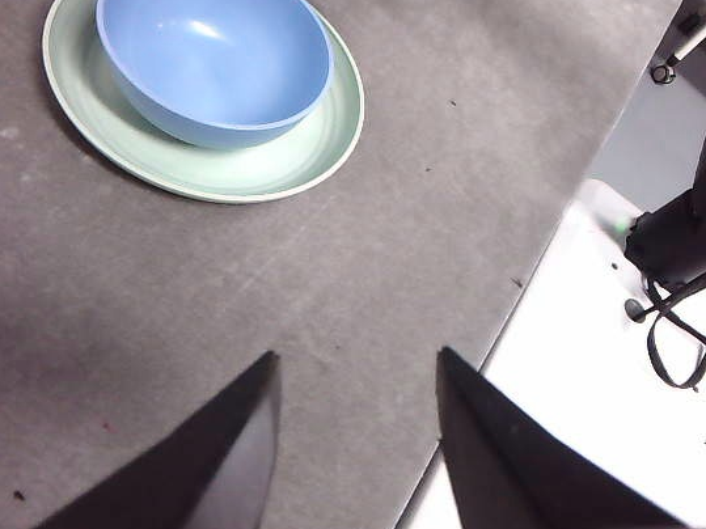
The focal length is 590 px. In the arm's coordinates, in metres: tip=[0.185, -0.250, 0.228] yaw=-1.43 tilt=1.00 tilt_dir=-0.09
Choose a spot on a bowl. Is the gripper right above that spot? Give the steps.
Bowl: at (214, 41)
Spot straight below the gripper: (216, 519)
Offset right in the image: about -0.046 m
Offset up in the image: about 0.291 m
Image right, in the arm's axes = (cos(yaw), sin(yaw)) = (cos(-1.43), sin(-1.43)) = (0.140, -0.990)
Image up, in the arm's axes = (-sin(yaw), cos(yaw)) = (0.990, 0.140)
Move = offset right * image right + offset up * image up = -0.046 * (0.140, -0.990) + 0.291 * (0.990, 0.140) = (0.282, 0.086) m
Target = tip + move = (0.185, -0.250) + (0.282, 0.086) = (0.467, -0.164) m
Length of the move = sqrt(0.282^2 + 0.086^2) = 0.295 m
Lined up (within 0.02 m)? 0.295 >= 0.02, so no
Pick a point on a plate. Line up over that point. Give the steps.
Plate: at (313, 151)
Spot straight below the gripper: (216, 519)
Offset right in the image: about 0.032 m
Offset up in the image: about 0.228 m
Image right, in the arm's axes = (cos(yaw), sin(yaw)) = (cos(-1.43), sin(-1.43)) = (0.140, -0.990)
Image up, in the arm's axes = (-sin(yaw), cos(yaw)) = (0.990, 0.140)
Move = offset right * image right + offset up * image up = 0.032 * (0.140, -0.990) + 0.228 * (0.990, 0.140) = (0.230, 0.000) m
Target = tip + move = (0.185, -0.250) + (0.230, 0.000) = (0.415, -0.250) m
Length of the move = sqrt(0.230^2 + 0.000^2) = 0.230 m
Lined up before moving (within 0.02 m)? 0.230 >= 0.02, so no
